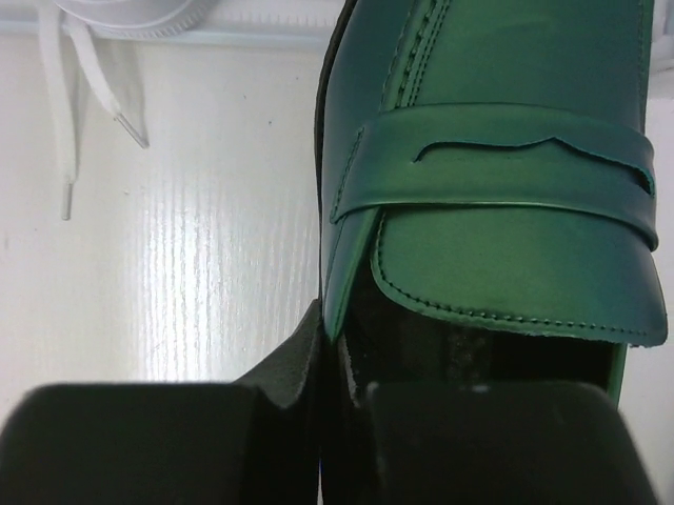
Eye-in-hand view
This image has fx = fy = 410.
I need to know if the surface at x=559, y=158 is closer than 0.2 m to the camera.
yep
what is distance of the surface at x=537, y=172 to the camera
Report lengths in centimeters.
9.0 cm
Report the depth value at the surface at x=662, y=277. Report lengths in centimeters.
20.7 cm
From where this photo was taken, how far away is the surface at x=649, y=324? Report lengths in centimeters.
8.6 cm
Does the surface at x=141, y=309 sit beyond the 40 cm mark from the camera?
nope
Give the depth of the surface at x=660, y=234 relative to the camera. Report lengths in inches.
8.0 in
